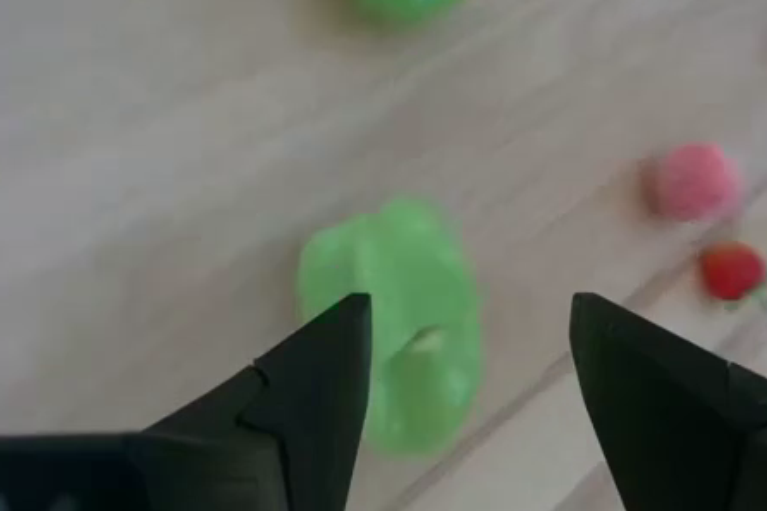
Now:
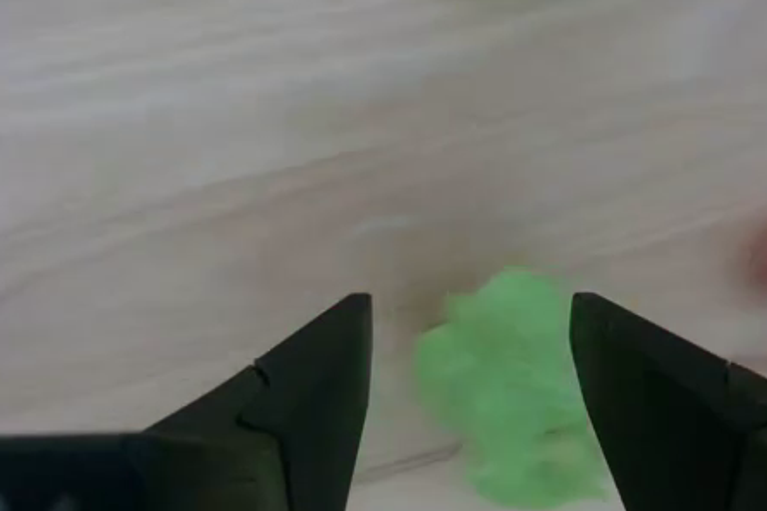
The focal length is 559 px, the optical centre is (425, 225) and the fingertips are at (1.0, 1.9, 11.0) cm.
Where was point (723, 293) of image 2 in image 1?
[628, 231]
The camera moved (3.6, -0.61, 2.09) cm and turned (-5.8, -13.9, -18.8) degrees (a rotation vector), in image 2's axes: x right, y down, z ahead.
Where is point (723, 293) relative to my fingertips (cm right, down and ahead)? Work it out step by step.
Same point in image 1: (628, 231)
Lens distortion: small
Without the rotation = (628, 231) rotated by (5.8, 13.9, 18.8) degrees = (791, 270)
Shift in x = 791 − 723 = 68 px
Pixels from centre = 791 − 425 = 366 px
Depth = (focal length × move right − pixels from centre × move ahead) / shift = (559 × 3.6 − 366 × 2.09) / 68 = (2012.4 − 764.94) / 68 = 1247.46 / 68 = 18.3 cm
Right of the camera = (x − centre x) × depth / focal length = (723 − 425) × 18.3 / 559 = 9.8 cm
Down from the camera = (y − centre y) × depth / focal length = (293 − 225) × 18.3 / 559 = 2.2 cm
From the fingertips = (right, down, depth) − fingertips = (9.8, 2.2, 18.3) − (1.0, 1.9, 11.0) = (8.8, 0.3, 7.3) cm
Between the fingers? no
